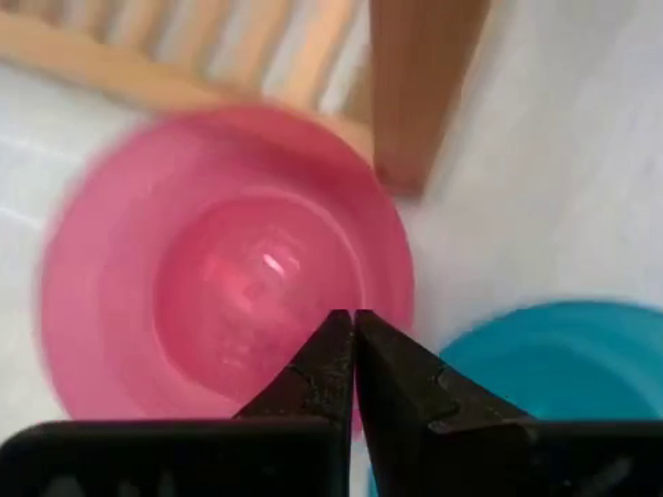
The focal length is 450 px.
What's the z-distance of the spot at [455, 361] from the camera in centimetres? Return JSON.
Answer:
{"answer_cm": 17}
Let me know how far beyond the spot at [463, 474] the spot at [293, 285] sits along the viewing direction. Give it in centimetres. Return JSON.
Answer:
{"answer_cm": 11}
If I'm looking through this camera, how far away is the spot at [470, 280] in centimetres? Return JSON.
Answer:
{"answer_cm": 17}
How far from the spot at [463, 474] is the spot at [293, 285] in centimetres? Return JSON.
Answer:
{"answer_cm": 12}
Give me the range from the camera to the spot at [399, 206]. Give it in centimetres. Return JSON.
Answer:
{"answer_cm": 18}
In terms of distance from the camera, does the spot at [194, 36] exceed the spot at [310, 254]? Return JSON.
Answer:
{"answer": true}
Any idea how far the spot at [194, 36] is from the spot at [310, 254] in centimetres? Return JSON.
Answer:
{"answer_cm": 11}
